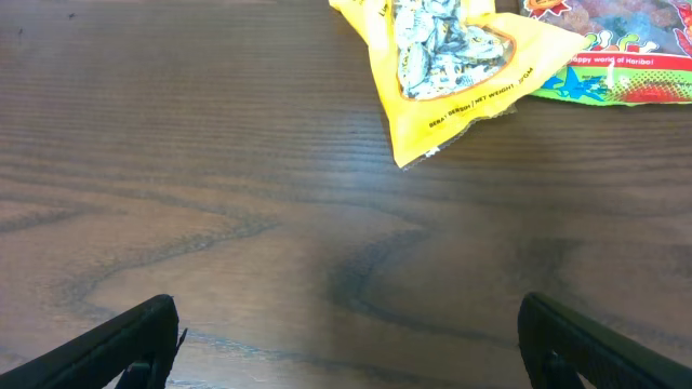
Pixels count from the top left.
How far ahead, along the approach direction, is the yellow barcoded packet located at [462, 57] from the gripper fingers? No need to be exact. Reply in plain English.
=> Counting only the direction the gripper points, the yellow barcoded packet located at [462, 57] is ahead of the jaw tips by 0.13 m.
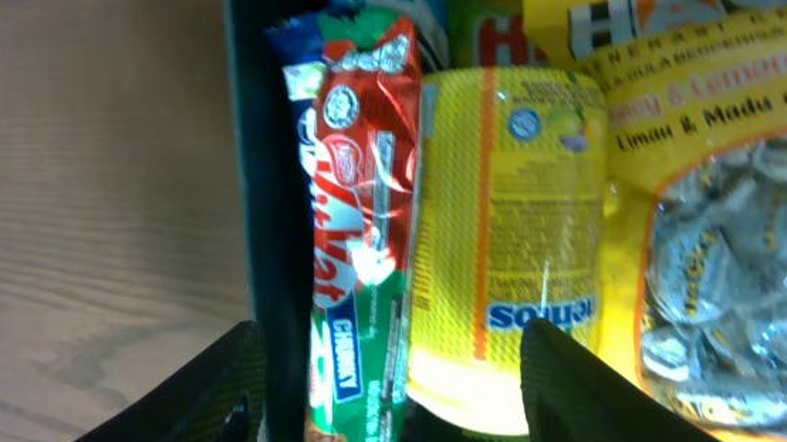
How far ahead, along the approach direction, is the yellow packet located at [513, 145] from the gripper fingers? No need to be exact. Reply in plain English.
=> Counting only the direction the gripper points, the yellow packet located at [513, 145] is ahead of the jaw tips by 0.03 m.
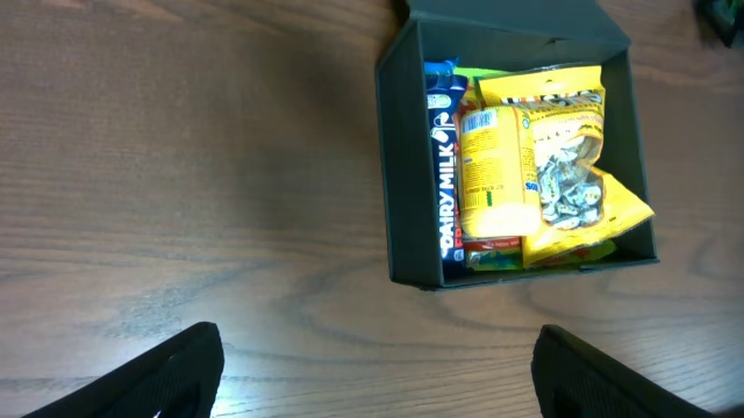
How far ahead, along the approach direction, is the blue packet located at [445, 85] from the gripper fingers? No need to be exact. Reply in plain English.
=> Counting only the direction the gripper points, the blue packet located at [445, 85] is ahead of the jaw tips by 0.21 m.
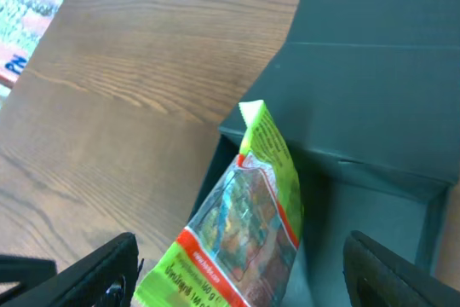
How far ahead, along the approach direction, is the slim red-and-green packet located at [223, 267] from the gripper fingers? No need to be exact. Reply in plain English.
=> Counting only the direction the gripper points, the slim red-and-green packet located at [223, 267] is ahead of the jaw tips by 0.05 m.
